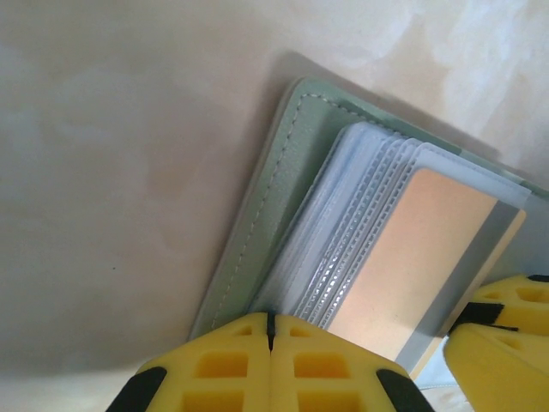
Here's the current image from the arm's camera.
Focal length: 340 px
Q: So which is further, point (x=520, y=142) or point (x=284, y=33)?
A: Point (x=520, y=142)
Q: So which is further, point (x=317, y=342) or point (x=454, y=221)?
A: Point (x=454, y=221)
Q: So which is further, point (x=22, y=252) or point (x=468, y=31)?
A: Point (x=468, y=31)
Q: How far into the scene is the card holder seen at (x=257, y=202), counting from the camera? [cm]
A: ~7.7 cm
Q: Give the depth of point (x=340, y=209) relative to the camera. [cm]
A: ~8.0 cm
